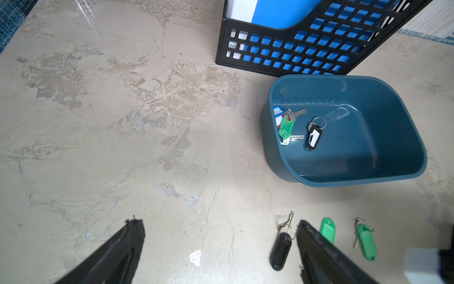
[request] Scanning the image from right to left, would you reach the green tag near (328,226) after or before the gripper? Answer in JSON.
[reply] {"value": "before"}
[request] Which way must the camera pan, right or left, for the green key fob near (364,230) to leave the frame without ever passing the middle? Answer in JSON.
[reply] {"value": "left"}
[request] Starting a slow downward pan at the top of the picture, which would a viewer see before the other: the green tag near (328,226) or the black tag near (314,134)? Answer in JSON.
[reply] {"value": "the black tag"}
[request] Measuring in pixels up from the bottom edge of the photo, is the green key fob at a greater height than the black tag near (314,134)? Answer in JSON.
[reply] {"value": "no"}
